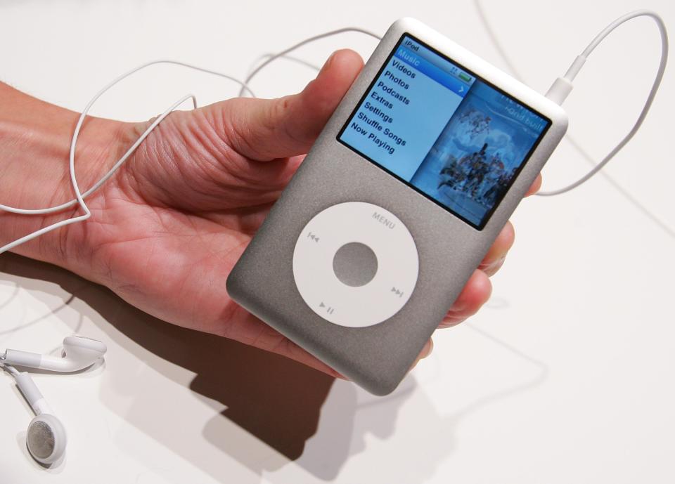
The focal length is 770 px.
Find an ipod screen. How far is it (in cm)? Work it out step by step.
Location: (443, 131)
Edge pixels: (369, 87), (517, 173)
Span in the image = √((517 − 369)² + (173 − 87)²) = 171 px
True span ≈ 5.4 cm
Distance from the camera = focal length × true span / span in the image = 770 × 5.4 / 171 = 24.3 cm
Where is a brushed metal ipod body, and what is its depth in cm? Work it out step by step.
Location: (387, 220)
Edge pixels: (303, 347), (489, 66)
Span in the image = √((489 − 303)² + (347 − 66)²) = 337 px
True span ≈ 10.5 cm
Distance from the camera = focal length × true span / span in the image = 770 × 10.5 / 337 = 24.0 cm
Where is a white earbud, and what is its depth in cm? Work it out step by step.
Location: (41, 424)
Edge pixels: (24, 373), (53, 461)
Span in the image = √((53 − 24)² + (461 − 373)²) = 93 px
True span ≈ 3.1 cm
Distance from the camera = focal length × true span / span in the image = 770 × 3.1 / 93 = 25.7 cm
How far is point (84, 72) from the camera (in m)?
0.32
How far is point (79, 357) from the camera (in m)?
0.26
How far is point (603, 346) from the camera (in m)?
0.30
